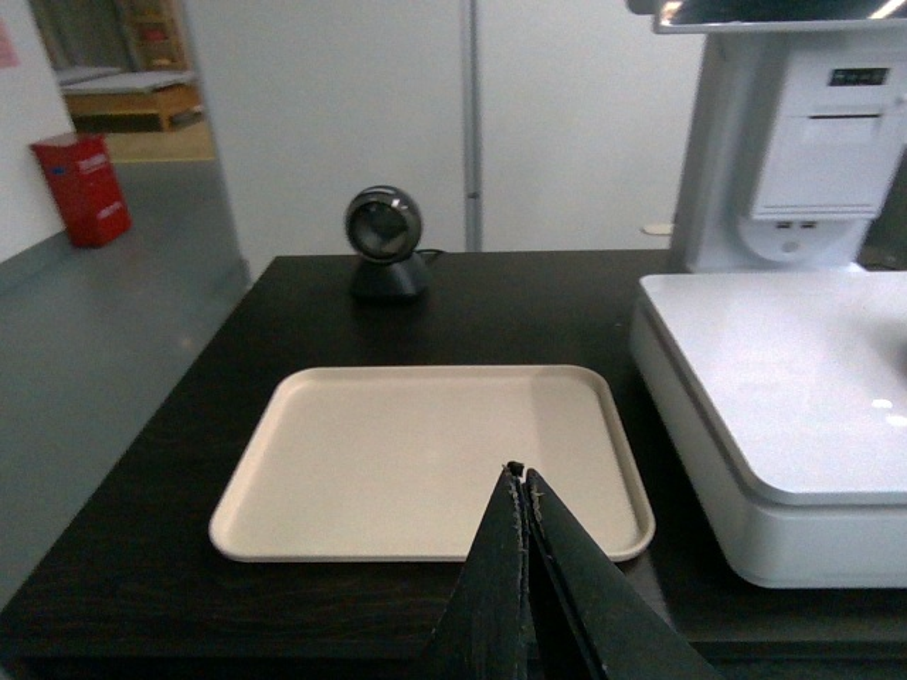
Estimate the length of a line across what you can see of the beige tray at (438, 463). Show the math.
Actual size ≈ 30.0 cm
Edges: (240, 463), (634, 463)
Apparent size = 634 − 240 = 394 px
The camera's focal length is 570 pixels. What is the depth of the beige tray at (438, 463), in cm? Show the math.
Depth = focal length × actual size / apparent size = 570 × 30.0 / 394 = 43.4 cm
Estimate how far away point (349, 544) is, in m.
0.383
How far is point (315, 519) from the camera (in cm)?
40.3
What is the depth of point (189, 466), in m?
0.453
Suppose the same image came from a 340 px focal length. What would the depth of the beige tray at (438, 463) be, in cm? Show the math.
Depth = focal length × actual size / apparent size = 340 × 30.0 / 394 = 25.9 cm
